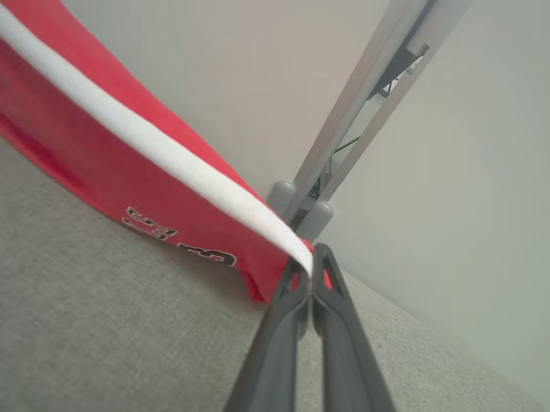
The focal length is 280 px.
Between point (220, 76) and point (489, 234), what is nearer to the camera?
point (489, 234)

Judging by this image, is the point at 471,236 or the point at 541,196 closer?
the point at 541,196

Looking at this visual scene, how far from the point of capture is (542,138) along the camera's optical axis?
0.976 ft

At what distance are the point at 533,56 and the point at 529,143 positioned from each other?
94 millimetres

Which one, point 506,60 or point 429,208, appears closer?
point 506,60

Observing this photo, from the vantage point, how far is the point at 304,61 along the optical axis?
381 millimetres

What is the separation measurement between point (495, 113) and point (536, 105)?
0.132ft

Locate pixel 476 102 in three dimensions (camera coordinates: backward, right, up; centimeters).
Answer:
(-31.6, 23.5, 12.2)

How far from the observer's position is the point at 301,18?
36.0 centimetres

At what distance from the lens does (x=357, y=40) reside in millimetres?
343

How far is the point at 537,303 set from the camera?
379 millimetres

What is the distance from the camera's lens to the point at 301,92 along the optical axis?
40.0 cm

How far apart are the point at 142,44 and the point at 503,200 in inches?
22.58

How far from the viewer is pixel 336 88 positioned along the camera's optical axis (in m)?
0.377

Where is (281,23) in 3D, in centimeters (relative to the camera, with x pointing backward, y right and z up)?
(-37.4, 0.9, 22.9)

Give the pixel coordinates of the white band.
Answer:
(169, 151)

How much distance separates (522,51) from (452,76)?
0.069m

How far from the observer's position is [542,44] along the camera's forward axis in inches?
10.46
